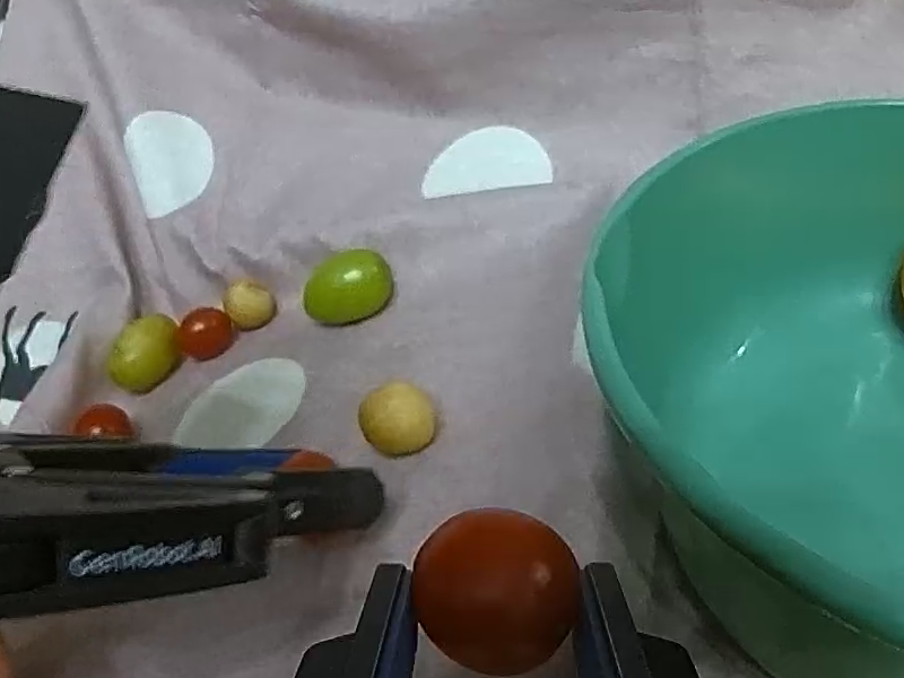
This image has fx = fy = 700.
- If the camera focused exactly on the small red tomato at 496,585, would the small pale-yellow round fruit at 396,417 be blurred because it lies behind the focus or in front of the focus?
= behind the focus
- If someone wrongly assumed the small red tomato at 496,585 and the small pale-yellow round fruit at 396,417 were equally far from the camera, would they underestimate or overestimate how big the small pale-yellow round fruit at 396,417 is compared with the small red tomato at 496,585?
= underestimate
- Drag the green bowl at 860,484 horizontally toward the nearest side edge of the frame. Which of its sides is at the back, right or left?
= left
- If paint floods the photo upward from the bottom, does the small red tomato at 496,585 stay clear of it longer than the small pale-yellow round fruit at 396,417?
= no
